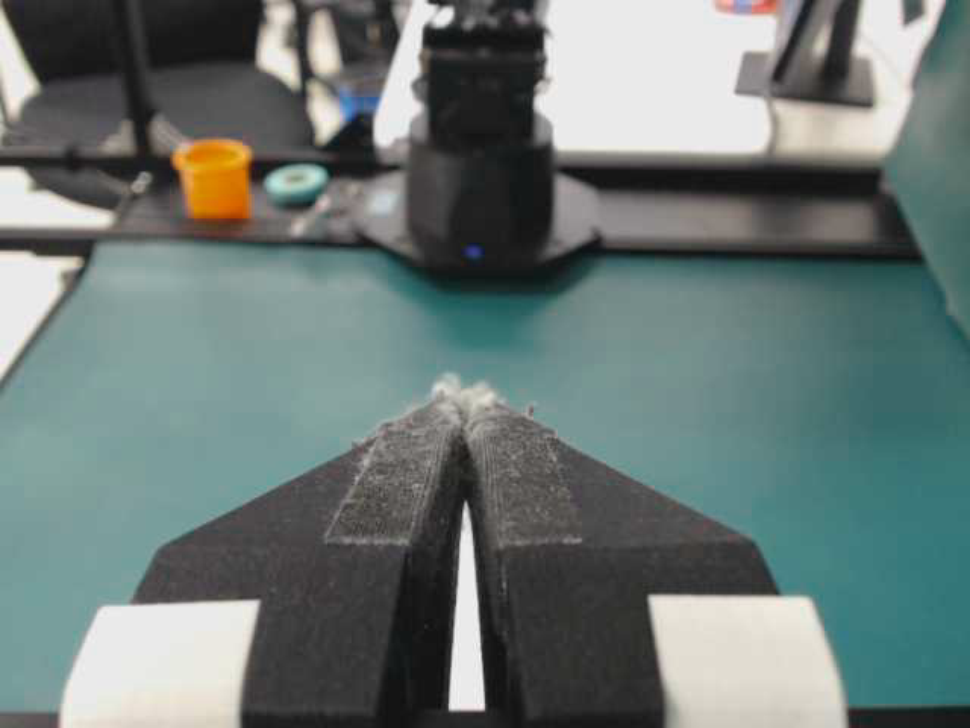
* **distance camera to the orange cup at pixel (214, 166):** 33in
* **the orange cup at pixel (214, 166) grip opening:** 2in
